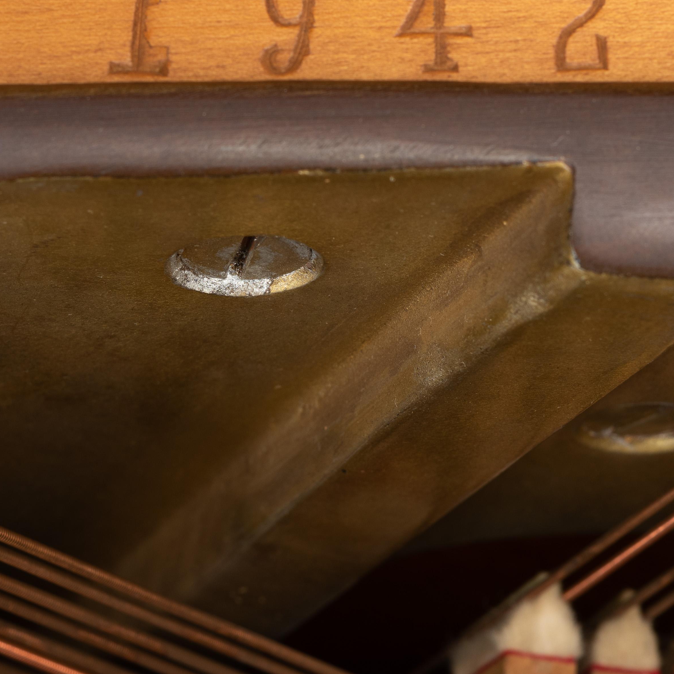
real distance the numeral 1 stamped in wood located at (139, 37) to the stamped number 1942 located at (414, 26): 1.4 inches
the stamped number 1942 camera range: 13.8 inches
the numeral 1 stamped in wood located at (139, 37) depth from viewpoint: 13.7 inches
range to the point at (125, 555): 17.2 inches
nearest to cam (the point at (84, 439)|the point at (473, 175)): the point at (473, 175)
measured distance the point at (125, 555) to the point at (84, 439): 1.1 inches
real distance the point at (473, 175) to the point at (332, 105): 0.8 inches
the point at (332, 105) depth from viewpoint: 13.4 inches
